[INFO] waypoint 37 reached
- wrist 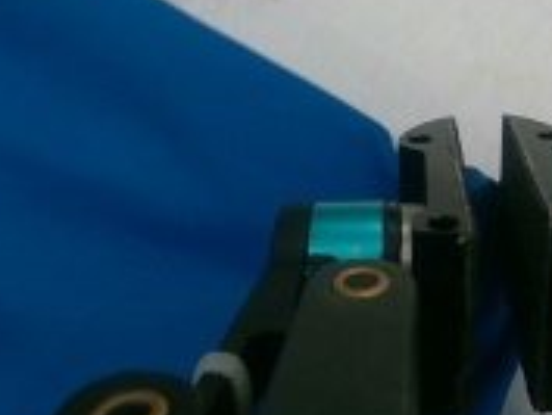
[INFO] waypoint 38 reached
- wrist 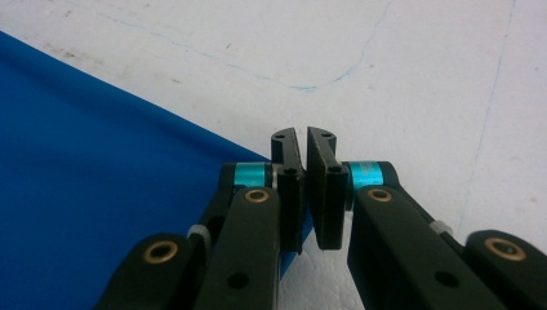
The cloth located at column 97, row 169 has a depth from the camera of 5.1 inches.
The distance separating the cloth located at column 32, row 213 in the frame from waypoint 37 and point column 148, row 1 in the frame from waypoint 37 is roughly 2.2 inches.
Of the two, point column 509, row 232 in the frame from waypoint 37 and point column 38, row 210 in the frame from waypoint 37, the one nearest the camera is point column 509, row 232 in the frame from waypoint 37.
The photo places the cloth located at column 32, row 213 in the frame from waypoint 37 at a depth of 5.7 inches.
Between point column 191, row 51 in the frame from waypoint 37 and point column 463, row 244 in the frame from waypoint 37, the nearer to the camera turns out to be point column 463, row 244 in the frame from waypoint 37.
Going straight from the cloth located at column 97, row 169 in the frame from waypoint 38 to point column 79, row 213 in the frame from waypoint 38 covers 0.8 inches.
